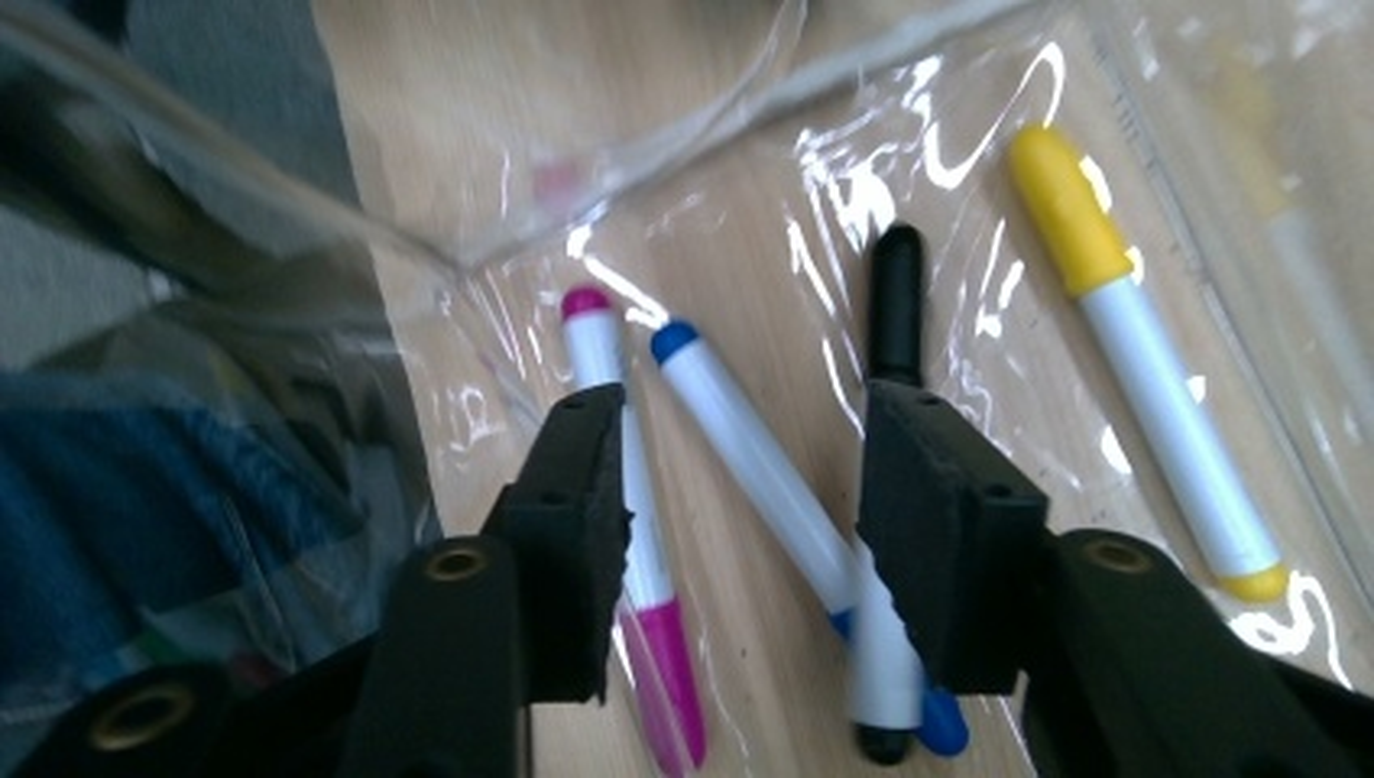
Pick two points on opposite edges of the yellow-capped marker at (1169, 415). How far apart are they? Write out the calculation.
Physical size ≈ 13.5 cm
Opposite edges: (1029, 131), (1262, 601)
Apparent size = √((1262 − 1029)² + (601 − 131)²) = 525 px
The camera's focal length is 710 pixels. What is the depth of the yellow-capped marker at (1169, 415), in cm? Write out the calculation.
Distance from the camera = focal length × physical size ÷ apparent size = 710 × 13.5 ÷ 525 = 18.3 cm
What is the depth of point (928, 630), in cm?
7.9
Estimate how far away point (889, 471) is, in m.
0.092
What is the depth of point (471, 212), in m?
0.212
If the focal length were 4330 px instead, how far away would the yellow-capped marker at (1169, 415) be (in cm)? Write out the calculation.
Distance from the camera = focal length × physical size ÷ apparent size = 4330 × 13.5 ÷ 525 = 111.3 cm
